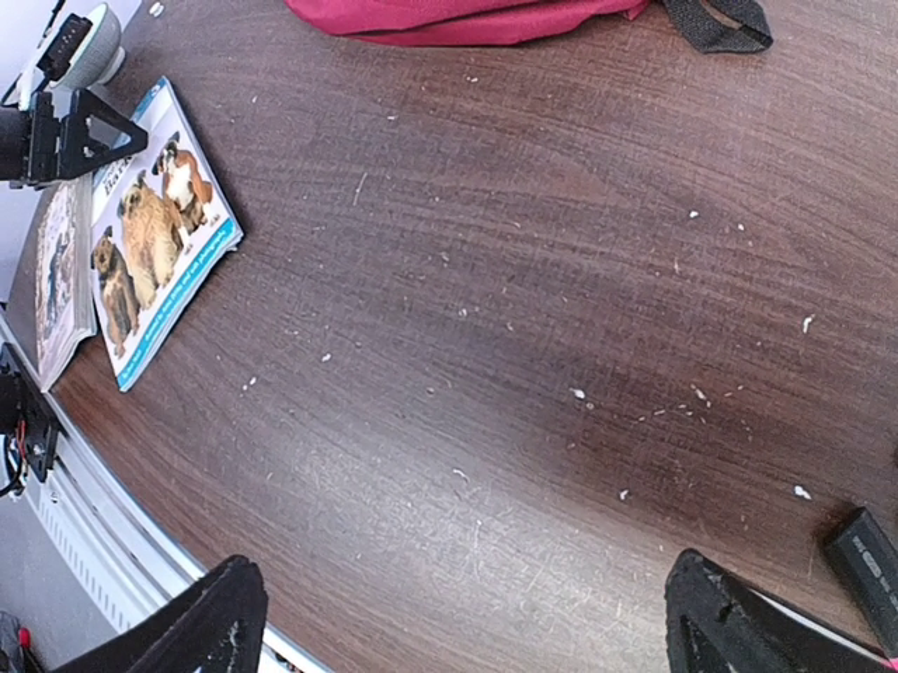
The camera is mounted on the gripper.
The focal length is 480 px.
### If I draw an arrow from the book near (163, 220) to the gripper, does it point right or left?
Right

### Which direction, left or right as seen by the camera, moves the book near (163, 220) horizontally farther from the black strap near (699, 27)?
Left

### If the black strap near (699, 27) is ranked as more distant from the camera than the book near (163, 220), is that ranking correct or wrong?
Wrong

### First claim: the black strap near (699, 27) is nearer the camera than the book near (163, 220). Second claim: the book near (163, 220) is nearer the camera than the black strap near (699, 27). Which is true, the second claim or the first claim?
The first claim

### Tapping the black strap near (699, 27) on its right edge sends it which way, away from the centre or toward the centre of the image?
Toward the centre

